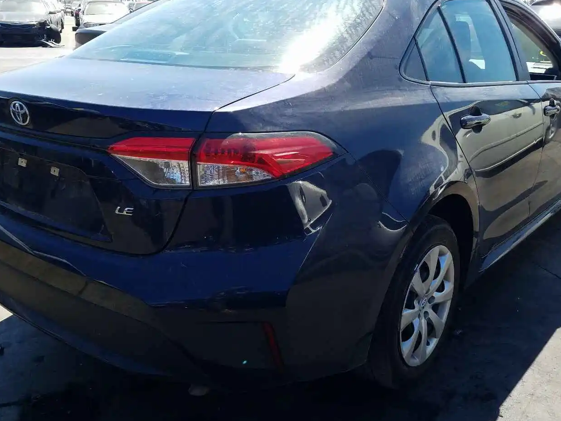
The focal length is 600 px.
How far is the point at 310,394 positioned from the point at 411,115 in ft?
3.96

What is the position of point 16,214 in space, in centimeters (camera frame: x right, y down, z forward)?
(-93, 1, 211)

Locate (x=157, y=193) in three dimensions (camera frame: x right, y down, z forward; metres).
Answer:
(-0.35, -0.05, 1.74)

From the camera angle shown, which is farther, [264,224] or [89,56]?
[89,56]

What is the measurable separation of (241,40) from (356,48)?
0.48m

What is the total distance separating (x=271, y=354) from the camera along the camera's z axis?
1831 mm

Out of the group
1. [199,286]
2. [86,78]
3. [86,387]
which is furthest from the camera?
[86,387]

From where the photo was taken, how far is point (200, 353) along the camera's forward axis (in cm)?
180

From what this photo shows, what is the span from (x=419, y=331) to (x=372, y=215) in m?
0.74

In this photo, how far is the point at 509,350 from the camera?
113 inches

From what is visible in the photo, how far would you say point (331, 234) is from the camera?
1820 millimetres

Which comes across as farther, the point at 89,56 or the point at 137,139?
the point at 89,56

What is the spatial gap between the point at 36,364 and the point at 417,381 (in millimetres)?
1658

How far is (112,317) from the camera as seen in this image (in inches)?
72.5

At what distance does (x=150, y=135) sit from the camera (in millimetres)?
1718

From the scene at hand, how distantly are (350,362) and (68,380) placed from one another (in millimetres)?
1250

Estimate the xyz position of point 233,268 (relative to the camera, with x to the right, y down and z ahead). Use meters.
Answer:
(-0.13, 0.17, 1.72)

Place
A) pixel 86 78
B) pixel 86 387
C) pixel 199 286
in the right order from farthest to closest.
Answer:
pixel 86 387, pixel 86 78, pixel 199 286

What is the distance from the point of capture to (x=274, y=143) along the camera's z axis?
5.71 ft

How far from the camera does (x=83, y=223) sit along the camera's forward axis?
6.22 ft

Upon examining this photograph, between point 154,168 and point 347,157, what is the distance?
0.59m

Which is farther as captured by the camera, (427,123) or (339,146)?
(427,123)

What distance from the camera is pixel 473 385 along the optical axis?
259cm
